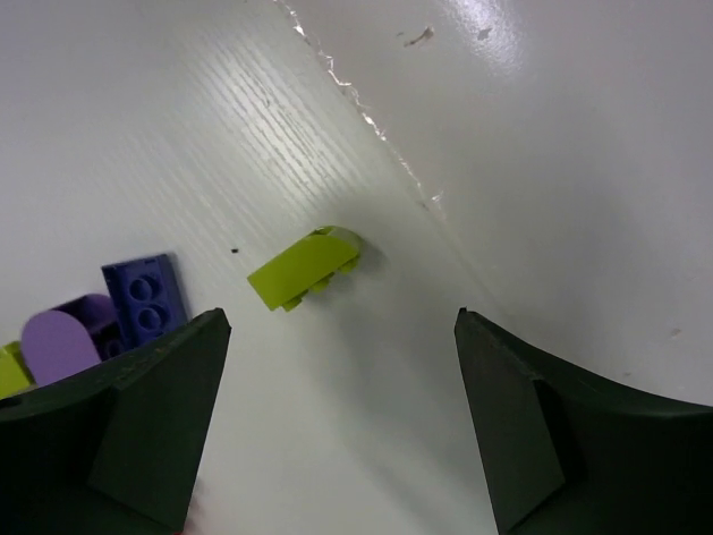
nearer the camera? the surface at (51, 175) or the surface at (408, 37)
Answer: the surface at (408, 37)
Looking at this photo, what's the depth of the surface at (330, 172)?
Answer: 8.4 inches
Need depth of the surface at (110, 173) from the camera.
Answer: 8.9 inches
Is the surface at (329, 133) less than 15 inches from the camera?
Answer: yes
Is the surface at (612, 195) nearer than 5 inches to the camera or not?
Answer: no
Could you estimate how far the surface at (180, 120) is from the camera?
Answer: 8.5 inches
